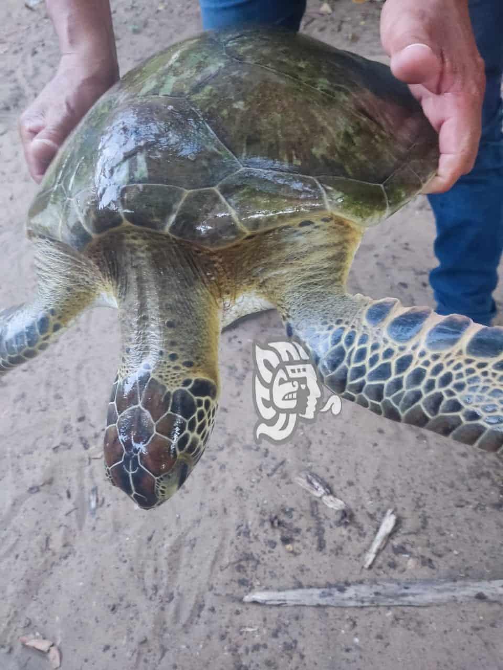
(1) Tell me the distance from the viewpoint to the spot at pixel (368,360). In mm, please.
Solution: Roughly 831 mm
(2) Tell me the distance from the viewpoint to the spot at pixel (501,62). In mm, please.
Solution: Roughly 994 mm
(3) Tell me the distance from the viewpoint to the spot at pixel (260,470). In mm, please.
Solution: Roughly 1113 mm
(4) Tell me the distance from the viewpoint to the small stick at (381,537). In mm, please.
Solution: Roughly 1020 mm
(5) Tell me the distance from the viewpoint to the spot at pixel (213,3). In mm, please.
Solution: Roughly 1037 mm
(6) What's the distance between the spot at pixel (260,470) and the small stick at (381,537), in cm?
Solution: Roughly 19.2 cm
